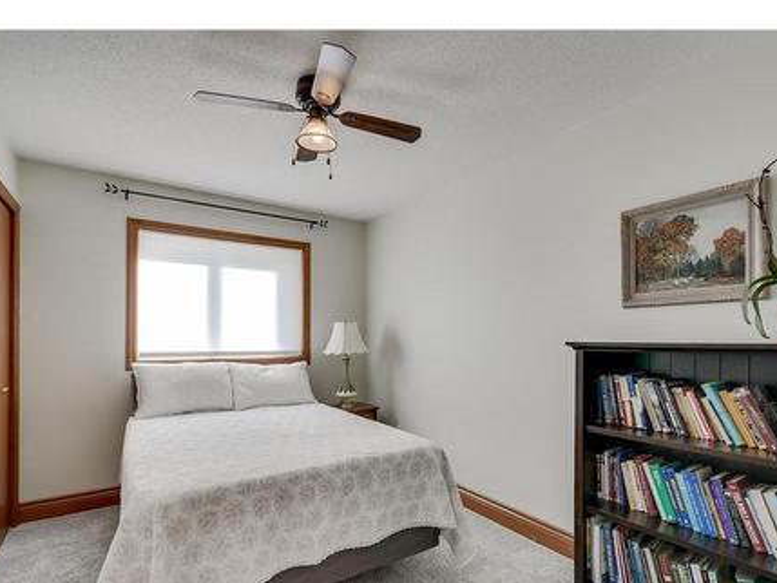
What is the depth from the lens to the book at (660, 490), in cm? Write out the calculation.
Opposite edges: (650, 458), (668, 522)
True span across the line of sight ≈ 27.0 cm
Apparent span = √((668 - 650)² + (522 - 458)²) = 66 px
Focal length ≈ 440 px
Distance from the camera = focal length · true span / apparent span = 440 · 27.0 / 66 = 180.0 cm
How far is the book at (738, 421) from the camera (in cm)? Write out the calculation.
Opposite edges: (724, 388), (754, 447)
True span across the line of sight ≈ 23.9 cm
Apparent span = √((754 - 724)² + (447 - 388)²) = 66 px
Distance from the camera = focal length · true span / apparent span = 440 · 23.9 / 66 = 159.3 cm
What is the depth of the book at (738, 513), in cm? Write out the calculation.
Opposite edges: (726, 481), (748, 547)
True span across the line of sight ≈ 24.7 cm
Apparent span = √((748 - 726)² + (547 - 481)²) = 70 px
Distance from the camera = focal length · true span / apparent span = 440 · 24.7 / 70 = 155.3 cm
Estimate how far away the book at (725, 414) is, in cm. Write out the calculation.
Opposite edges: (708, 382), (743, 445)
True span across the line of sight ≈ 26.6 cm
Apparent span = √((743 - 708)² + (445 - 382)²) = 72 px
Distance from the camera = focal length · true span / apparent span = 440 · 26.6 / 72 = 162.6 cm
